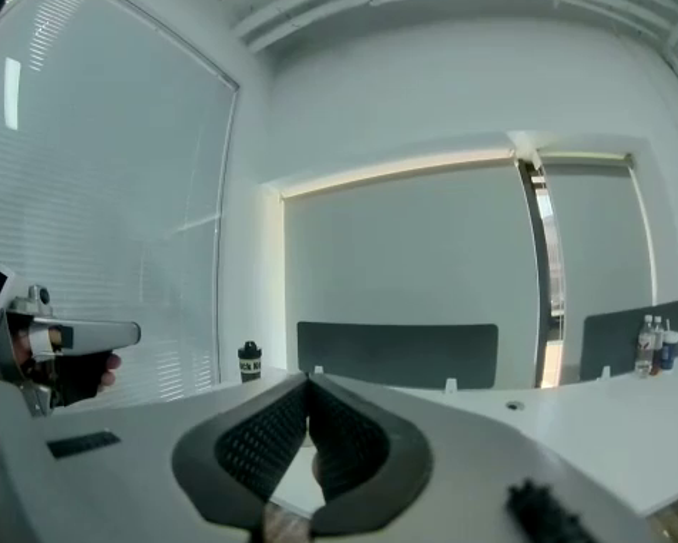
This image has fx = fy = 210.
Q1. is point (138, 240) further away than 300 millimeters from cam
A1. yes

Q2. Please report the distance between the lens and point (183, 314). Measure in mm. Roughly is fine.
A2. approximately 717 millimeters

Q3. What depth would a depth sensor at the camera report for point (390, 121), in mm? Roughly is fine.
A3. approximately 937 millimeters

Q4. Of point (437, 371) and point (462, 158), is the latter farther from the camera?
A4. yes

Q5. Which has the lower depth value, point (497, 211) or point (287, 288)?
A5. point (497, 211)

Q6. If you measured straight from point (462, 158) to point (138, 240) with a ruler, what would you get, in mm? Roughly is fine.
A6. approximately 1440 millimeters

